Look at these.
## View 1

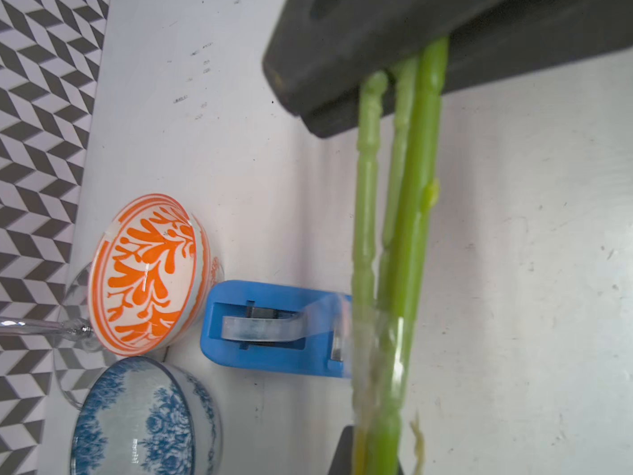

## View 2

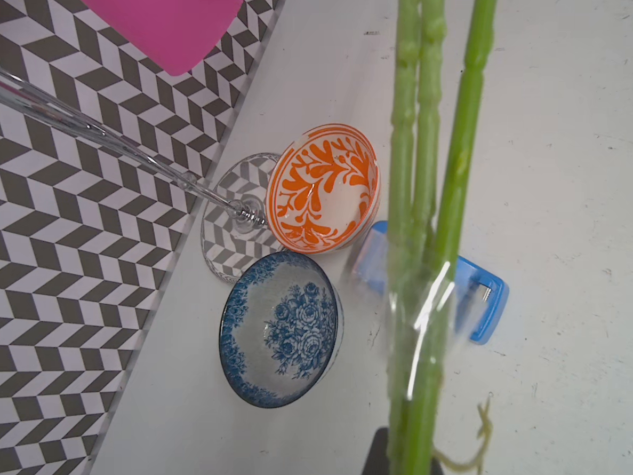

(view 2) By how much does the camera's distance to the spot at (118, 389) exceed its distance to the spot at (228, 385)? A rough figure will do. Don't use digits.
eleven centimetres
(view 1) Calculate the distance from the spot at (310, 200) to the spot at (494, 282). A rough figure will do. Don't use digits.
fifteen centimetres
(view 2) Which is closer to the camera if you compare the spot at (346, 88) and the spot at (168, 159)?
the spot at (346, 88)
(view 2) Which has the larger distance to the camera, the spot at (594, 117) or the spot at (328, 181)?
the spot at (328, 181)
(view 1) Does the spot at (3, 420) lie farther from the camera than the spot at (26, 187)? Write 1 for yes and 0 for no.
0
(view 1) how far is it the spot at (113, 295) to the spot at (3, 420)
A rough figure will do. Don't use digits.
twenty-three centimetres
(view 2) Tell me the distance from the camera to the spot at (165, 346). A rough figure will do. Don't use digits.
forty-five centimetres
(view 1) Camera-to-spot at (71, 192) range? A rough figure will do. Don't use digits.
forty-four centimetres
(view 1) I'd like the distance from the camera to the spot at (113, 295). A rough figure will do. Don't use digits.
twenty-seven centimetres
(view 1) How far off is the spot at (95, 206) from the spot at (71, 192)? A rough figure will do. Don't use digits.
seven centimetres
